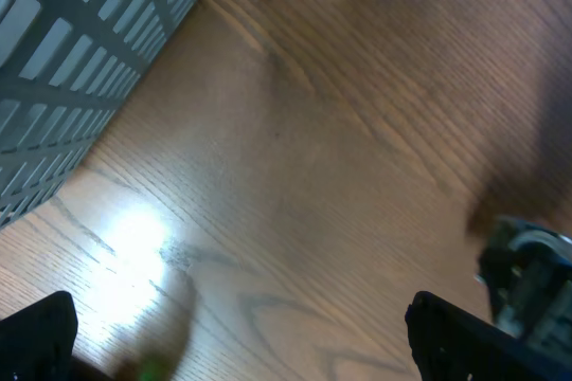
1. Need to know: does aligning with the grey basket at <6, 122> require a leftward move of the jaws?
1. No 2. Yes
2
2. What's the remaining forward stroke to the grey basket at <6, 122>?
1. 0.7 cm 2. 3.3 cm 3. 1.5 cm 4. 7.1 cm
4
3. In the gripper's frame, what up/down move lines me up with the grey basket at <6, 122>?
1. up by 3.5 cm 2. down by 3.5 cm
1
